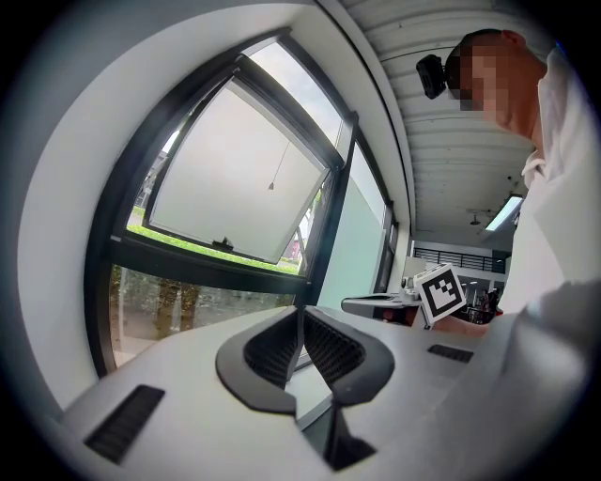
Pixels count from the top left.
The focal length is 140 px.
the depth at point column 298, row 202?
36.9 in
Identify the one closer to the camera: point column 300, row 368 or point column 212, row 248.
point column 212, row 248
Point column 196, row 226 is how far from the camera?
24.6 in
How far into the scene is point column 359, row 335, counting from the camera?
2.4 in
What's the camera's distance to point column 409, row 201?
85.6 in
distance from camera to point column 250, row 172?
26.8 in
